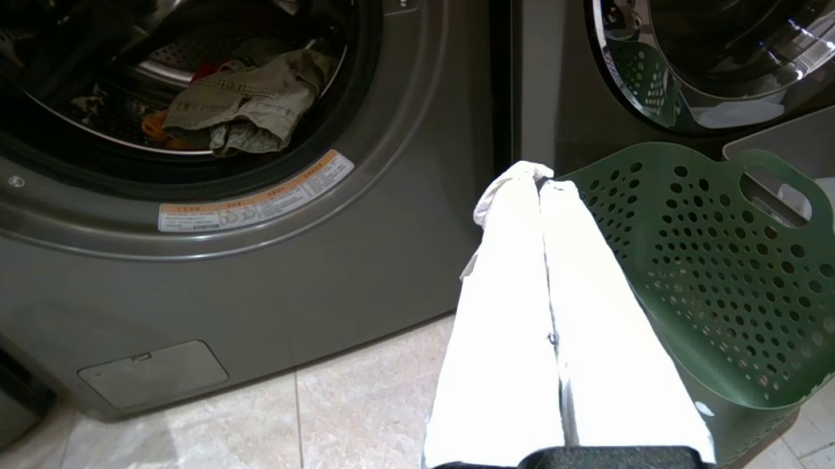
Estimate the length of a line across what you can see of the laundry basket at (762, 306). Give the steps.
Actual size ≈ 35.1 cm
Opposite edges: (684, 147), (807, 396)
Size in the image = √((807 − 684)² + (396 − 147)²) = 278 px
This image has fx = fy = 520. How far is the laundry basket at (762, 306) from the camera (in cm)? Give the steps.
Depth = focal length × actual size ÷ size in the image = 520 × 35.1 ÷ 278 = 65.7 cm
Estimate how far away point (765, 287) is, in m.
0.681
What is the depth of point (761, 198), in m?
0.660
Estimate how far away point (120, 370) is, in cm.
69.3
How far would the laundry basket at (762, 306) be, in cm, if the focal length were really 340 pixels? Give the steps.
Depth = focal length × actual size ÷ size in the image = 340 × 35.1 ÷ 278 = 42.9 cm
